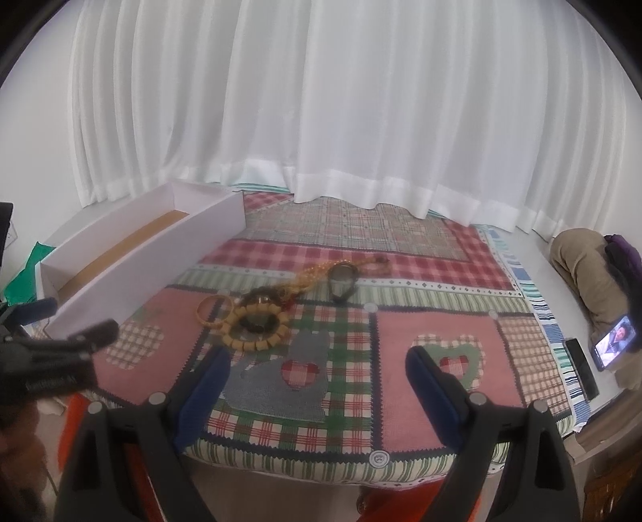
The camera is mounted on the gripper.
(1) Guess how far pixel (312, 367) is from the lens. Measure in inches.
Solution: 11.7 in
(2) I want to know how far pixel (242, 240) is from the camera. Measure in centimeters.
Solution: 51.5 cm
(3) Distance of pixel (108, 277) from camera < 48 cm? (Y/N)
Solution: Y
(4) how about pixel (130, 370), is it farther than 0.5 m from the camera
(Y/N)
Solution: N
